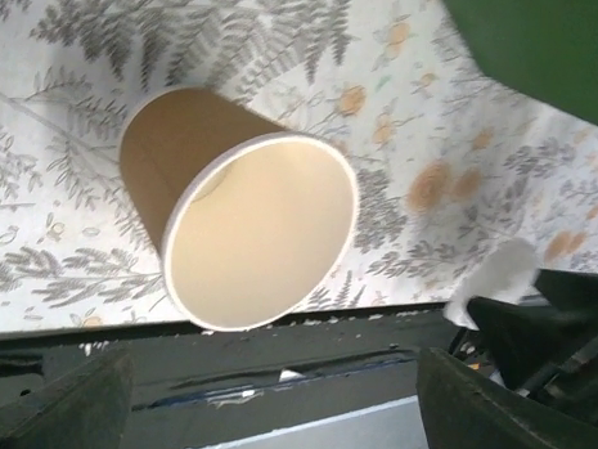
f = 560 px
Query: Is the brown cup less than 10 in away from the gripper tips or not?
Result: Yes
